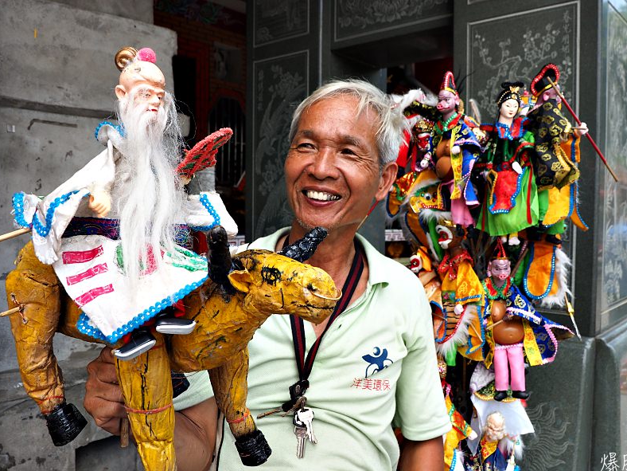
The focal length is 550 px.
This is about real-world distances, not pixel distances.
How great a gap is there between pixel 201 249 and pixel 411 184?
5.69ft

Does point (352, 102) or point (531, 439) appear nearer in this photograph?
point (352, 102)

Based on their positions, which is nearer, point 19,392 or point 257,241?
point 257,241

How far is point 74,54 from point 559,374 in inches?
124

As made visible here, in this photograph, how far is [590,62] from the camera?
3.21 metres

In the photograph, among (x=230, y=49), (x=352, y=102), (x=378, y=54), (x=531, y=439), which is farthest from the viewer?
(x=230, y=49)

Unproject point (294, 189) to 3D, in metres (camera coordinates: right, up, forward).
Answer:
(-0.05, 0.13, 1.53)

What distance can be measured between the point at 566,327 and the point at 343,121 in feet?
6.86

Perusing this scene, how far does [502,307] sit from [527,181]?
2.03 ft

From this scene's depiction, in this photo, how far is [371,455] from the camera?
4.97 feet

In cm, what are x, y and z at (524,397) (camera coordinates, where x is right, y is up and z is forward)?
(107, -81, 275)

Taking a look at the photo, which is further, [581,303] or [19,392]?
[581,303]

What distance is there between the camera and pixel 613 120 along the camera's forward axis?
11.2 feet

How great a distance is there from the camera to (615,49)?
3406 mm

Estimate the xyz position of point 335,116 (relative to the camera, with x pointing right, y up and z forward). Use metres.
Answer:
(0.06, 0.33, 1.53)

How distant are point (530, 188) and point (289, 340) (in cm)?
151

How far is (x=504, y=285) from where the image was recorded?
8.79 feet

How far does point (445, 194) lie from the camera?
8.50ft

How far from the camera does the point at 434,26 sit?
395 cm

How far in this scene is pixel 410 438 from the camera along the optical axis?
5.45ft

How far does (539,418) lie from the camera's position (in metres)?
3.19

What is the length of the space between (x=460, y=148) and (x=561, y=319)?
147 centimetres

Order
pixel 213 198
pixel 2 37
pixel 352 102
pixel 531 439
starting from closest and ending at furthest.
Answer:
pixel 213 198
pixel 352 102
pixel 2 37
pixel 531 439
